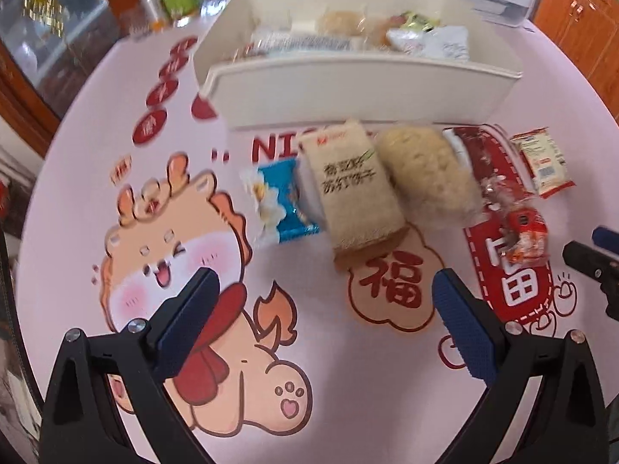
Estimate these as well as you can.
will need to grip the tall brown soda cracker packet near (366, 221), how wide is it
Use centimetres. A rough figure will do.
6 centimetres
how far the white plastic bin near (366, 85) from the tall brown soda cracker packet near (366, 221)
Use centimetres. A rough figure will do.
11 centimetres
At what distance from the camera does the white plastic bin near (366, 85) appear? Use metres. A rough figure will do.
0.21 metres
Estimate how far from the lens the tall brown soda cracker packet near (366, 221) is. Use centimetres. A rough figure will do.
20 centimetres
